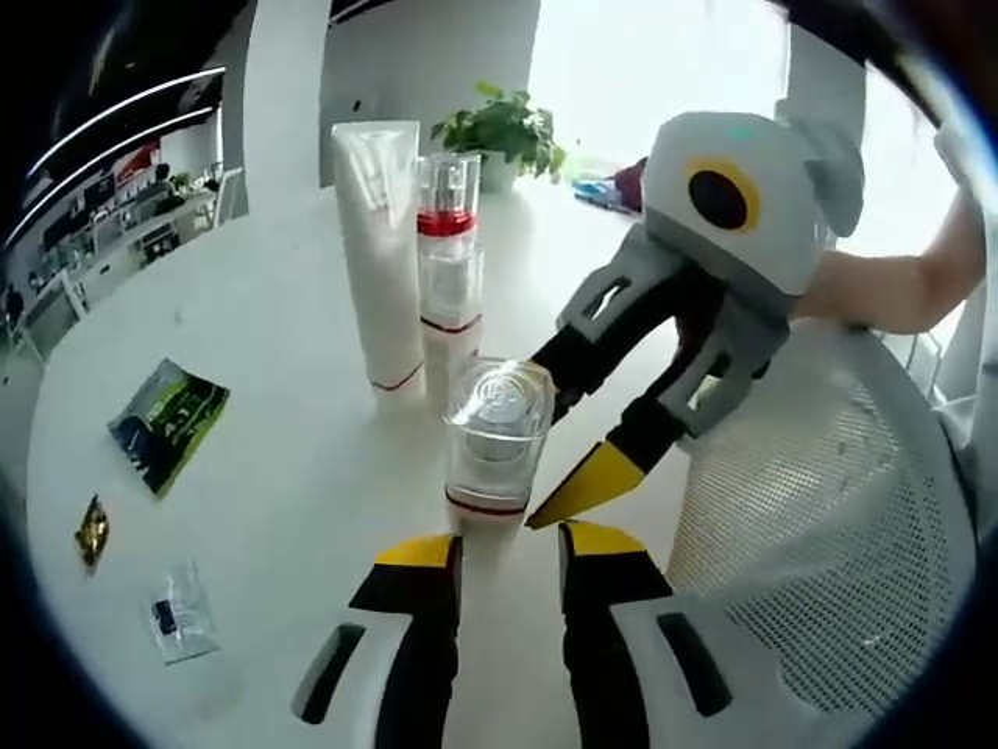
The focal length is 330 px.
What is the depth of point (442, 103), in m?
2.00
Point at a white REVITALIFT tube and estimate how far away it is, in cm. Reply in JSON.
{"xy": [371, 152], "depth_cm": 11.7}
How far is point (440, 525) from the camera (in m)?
0.17
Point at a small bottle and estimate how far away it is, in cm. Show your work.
Pixel: (501, 404)
Edges: (449, 435), (543, 444)
Apparent size = √((543 − 449)² + (444 − 435)²) = 94 px
Physical size ≈ 2.8 cm
Depth = focal length × physical size ÷ apparent size = 330 × 2.8 ÷ 94 = 9.8 cm
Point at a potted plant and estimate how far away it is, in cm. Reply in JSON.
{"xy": [507, 131], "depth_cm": 73.4}
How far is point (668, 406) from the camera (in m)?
0.11
